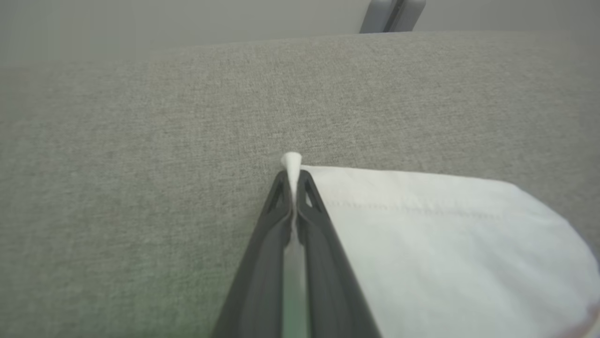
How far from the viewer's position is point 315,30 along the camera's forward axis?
0.41 metres

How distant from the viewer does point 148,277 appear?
7.9 cm

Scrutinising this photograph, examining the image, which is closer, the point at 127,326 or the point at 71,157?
the point at 127,326

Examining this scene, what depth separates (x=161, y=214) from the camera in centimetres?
8.9

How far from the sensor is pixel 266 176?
0.10 metres

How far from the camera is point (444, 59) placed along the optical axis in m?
0.15

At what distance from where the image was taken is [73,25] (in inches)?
14.11

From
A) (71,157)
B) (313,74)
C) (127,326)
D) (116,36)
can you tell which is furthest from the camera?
(116,36)

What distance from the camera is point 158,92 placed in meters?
0.12

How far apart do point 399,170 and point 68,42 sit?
1.893 feet

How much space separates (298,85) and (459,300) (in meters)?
0.12

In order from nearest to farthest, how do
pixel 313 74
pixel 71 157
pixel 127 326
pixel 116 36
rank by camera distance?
pixel 127 326, pixel 71 157, pixel 313 74, pixel 116 36

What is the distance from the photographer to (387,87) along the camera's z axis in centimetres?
12.9

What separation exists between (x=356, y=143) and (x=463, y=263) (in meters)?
0.06

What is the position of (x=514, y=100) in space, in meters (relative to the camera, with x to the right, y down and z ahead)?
(0.125, -0.036, 0.129)

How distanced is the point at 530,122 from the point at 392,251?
11.2 centimetres

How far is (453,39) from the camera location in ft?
0.53

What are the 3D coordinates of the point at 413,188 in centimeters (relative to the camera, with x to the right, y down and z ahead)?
(5.0, 1.1, 10.0)

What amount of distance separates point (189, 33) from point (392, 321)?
483 mm

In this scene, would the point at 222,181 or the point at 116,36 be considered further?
the point at 116,36

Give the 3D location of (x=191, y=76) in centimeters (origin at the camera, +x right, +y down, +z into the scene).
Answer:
(-6.1, -4.8, 12.8)

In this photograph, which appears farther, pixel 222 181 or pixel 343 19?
pixel 343 19

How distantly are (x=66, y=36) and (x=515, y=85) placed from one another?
61.1 cm
